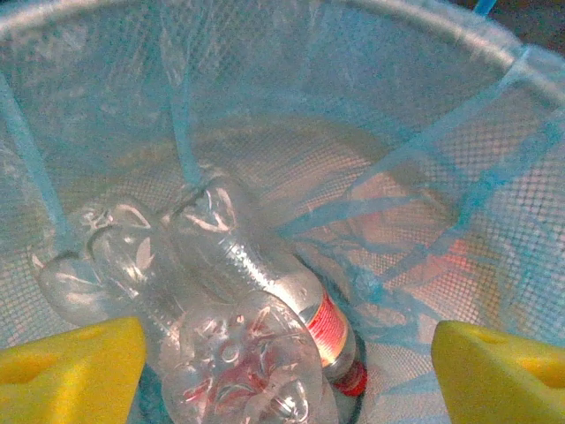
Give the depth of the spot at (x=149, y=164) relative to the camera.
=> 0.190 m.
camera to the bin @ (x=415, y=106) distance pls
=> 0.157 m.
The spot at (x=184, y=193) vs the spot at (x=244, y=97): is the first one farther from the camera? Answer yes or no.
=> Yes.
